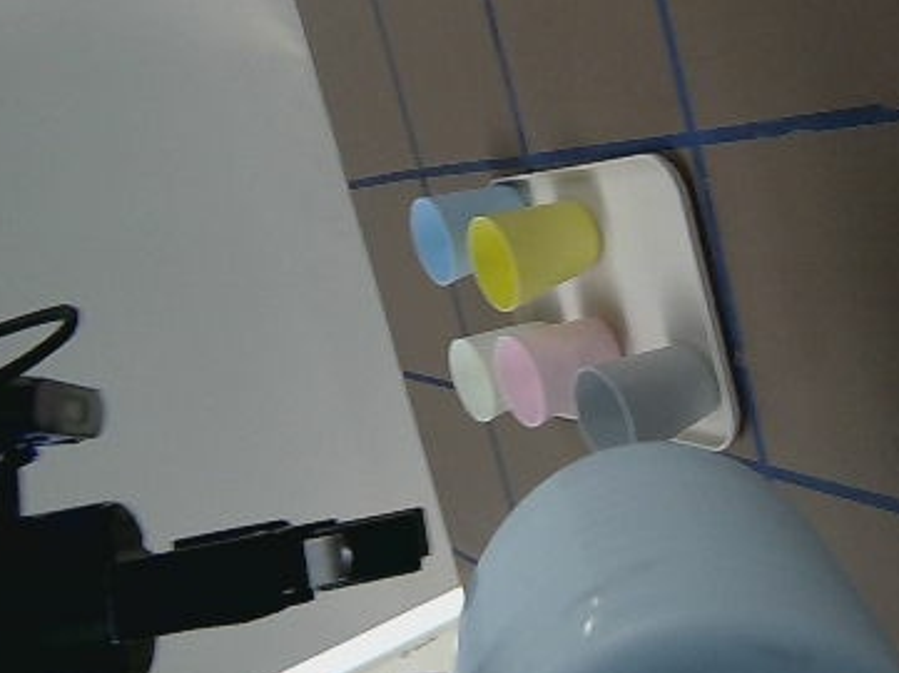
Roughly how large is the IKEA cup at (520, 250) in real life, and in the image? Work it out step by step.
Real span: about 10.1 cm
Opposite edges: (476, 273), (591, 215)
Span in the image = sqrt((591 - 476)^2 + (273 - 215)^2) = 129 px
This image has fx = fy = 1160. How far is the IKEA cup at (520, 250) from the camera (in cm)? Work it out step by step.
Depth = focal length * real span / span in the image = 1160 * 10.1 / 129 = 90.8 cm
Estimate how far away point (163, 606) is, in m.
0.370
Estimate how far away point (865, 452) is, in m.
0.717
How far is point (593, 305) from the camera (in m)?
0.950
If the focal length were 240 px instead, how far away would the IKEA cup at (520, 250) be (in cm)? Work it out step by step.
Depth = focal length * real span / span in the image = 240 * 10.1 / 129 = 18.8 cm
